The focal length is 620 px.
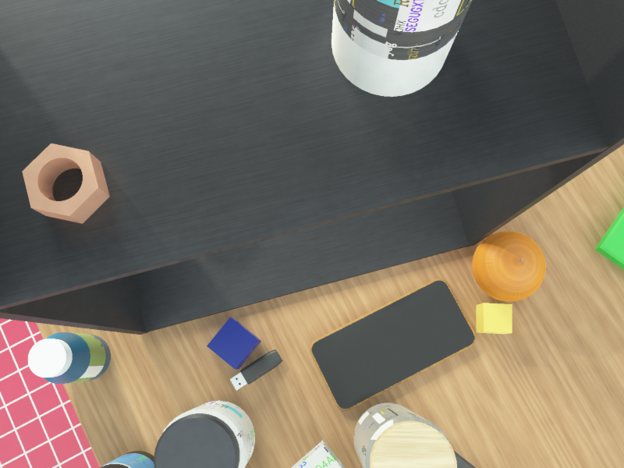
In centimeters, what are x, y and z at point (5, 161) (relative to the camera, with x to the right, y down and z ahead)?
(-15.2, -3.6, 31.0)

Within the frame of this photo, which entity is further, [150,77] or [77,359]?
[77,359]

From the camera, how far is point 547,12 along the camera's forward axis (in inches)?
12.81

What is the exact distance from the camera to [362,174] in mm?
309

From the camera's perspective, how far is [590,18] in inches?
11.82

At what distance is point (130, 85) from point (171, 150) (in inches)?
1.61

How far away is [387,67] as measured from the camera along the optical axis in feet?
0.937

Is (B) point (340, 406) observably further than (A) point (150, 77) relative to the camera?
Yes

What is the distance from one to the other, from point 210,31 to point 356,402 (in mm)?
366

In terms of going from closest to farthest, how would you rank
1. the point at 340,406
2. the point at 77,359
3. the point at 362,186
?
the point at 362,186 → the point at 77,359 → the point at 340,406

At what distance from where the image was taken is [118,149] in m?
0.311

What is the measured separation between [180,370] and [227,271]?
101 millimetres

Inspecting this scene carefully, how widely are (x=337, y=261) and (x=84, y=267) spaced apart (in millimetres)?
319

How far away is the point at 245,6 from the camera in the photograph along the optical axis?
1.070ft

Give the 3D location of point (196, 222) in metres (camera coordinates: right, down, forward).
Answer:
(-0.056, -0.006, 0.304)

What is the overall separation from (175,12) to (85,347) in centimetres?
31.1

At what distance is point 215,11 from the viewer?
32.6 cm

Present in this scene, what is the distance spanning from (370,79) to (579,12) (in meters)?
0.109

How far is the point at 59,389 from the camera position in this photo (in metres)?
1.426

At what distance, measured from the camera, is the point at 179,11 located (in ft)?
1.069

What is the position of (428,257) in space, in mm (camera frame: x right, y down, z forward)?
(112, 23, 599)

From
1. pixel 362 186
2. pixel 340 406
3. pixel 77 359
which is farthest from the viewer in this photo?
pixel 340 406
